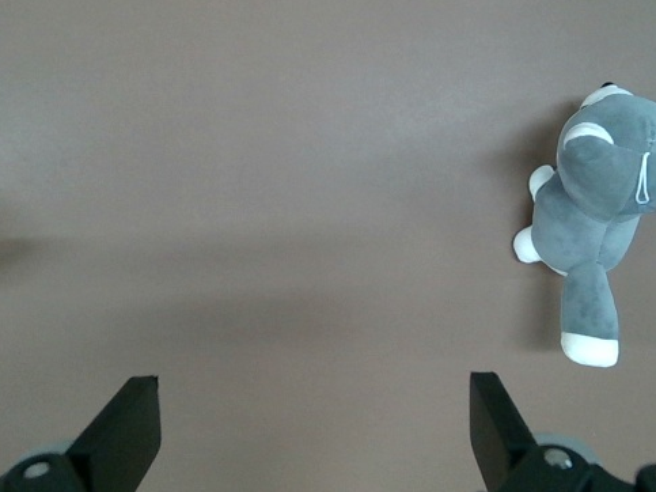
In gripper coordinates, the offset from the fingertips to the toy near [628, 154] is 26 centimeters right, 6 centimeters up and 30 centimeters forward.
